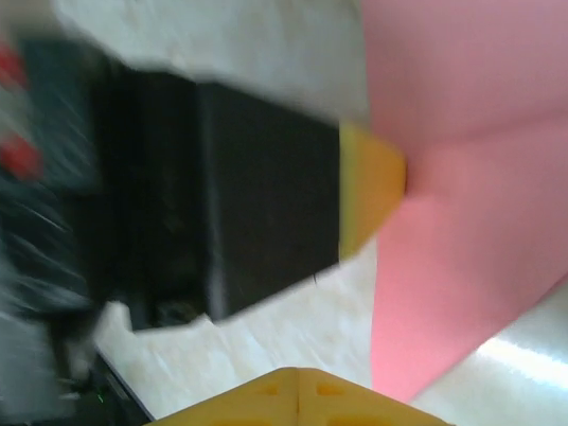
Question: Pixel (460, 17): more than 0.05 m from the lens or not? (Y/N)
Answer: Y.

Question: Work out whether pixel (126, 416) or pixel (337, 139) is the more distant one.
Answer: Pixel (126, 416).

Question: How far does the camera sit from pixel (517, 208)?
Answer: 0.106 m.

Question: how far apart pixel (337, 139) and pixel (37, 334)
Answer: 0.070 m.

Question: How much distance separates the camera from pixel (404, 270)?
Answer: 0.133 m.

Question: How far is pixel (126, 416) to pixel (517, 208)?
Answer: 0.346 m.

